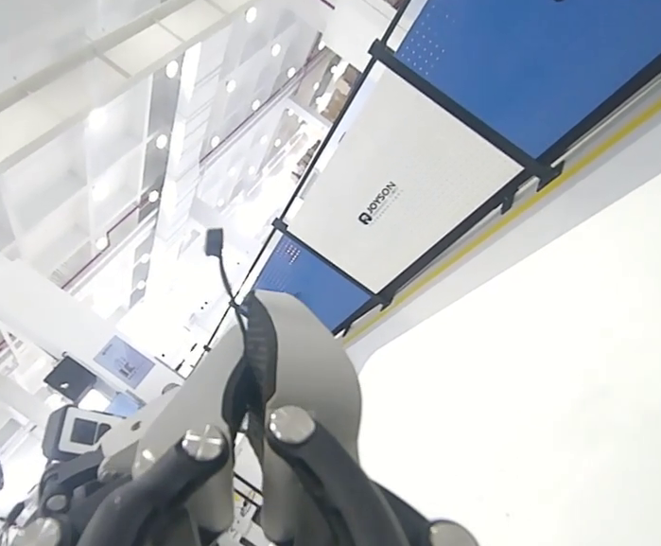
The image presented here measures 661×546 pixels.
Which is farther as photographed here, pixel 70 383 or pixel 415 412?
pixel 70 383

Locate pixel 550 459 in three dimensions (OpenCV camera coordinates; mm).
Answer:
(139, 121, 285)

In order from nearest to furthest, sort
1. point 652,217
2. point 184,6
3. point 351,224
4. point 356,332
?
point 652,217, point 351,224, point 356,332, point 184,6

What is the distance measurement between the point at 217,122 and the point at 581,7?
9.120m

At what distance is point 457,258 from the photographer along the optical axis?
8.999 feet

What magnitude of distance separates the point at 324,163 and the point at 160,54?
22.493 ft

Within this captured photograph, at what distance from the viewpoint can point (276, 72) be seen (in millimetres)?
10536

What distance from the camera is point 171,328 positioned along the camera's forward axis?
828.0 cm

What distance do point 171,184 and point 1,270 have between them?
4912mm

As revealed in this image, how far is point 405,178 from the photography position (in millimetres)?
2783

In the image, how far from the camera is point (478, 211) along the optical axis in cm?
277.9

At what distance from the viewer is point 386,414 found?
52.9 centimetres

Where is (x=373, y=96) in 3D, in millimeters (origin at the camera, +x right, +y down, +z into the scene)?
(213, -943, 2561)

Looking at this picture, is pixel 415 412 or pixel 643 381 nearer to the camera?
pixel 643 381

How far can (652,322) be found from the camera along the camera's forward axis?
30.7 cm

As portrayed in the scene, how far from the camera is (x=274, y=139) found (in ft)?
34.435

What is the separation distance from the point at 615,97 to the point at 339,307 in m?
2.082

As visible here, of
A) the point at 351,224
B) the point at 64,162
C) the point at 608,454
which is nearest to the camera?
the point at 608,454

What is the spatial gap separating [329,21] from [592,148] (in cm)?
953.6

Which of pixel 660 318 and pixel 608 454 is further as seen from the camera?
pixel 660 318

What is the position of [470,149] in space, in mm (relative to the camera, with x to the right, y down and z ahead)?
(732, -635, 2580)

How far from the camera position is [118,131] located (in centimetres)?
852.4

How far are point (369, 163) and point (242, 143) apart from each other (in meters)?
8.176
